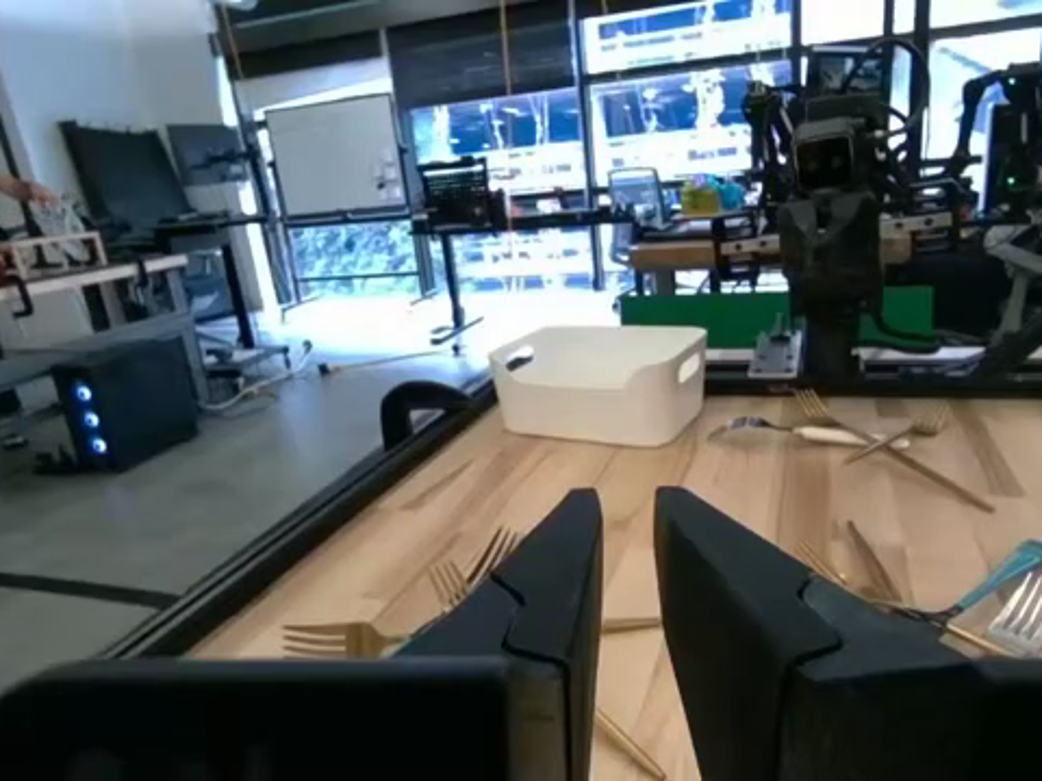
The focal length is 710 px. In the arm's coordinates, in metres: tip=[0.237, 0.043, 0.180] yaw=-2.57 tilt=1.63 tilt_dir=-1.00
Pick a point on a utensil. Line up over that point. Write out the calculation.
Utensil: pixel (1019, 630)
Spot straight below the gripper: below the image
Error right in the image ~ 0.215 m
Error up in the image ~ 0.216 m
Image right, in the arm's axes = (cos(yaw), sin(yaw)) = (cos(-2.57), sin(-2.57)) = (-0.841, -0.541)
Image up, in the arm's axes = (-sin(yaw), cos(yaw)) = (0.541, -0.841)
Move = error right * image right + error up * image up = 0.215 * (-0.841, -0.541) + 0.216 * (0.541, -0.841) = (-0.064, -0.298) m
Target = tip + move = (0.237, 0.043) + (-0.064, -0.298) = (0.173, -0.255) m
Length of the move = sqrt((-0.064)**2 + (-0.298)**2) = 0.305 m
Lined up already (within 0.02 m)? 0.305 >= 0.02, so no
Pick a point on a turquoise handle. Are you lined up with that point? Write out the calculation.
Turquoise handle: pixel (1034, 554)
Spot straight below the gripper: below the image
Error right in the image ~ 0.266 m
Error up in the image ~ 0.283 m
Image right, in the arm's axes = (cos(yaw), sin(yaw)) = (cos(-2.57), sin(-2.57)) = (-0.841, -0.541)
Image up, in the arm's axes = (-sin(yaw), cos(yaw)) = (0.541, -0.841)
Move = error right * image right + error up * image up = 0.266 * (-0.841, -0.541) + 0.283 * (0.541, -0.841) = (-0.071, -0.382) m
Target = tip + move = (0.237, 0.043) + (-0.071, -0.382) = (0.166, -0.339) m
Length of the move = sqrt((-0.071)**2 + (-0.382)**2) = 0.389 m
Lined up (within 0.02 m)? 0.389 >= 0.02, so no
